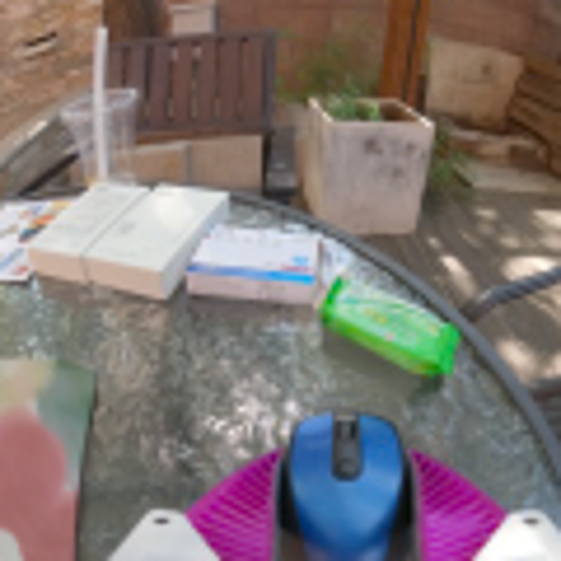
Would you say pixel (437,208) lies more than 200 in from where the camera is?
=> No
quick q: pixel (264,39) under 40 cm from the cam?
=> No
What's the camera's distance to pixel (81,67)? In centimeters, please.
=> 244.6 cm
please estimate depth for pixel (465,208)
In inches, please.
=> 77.2 in
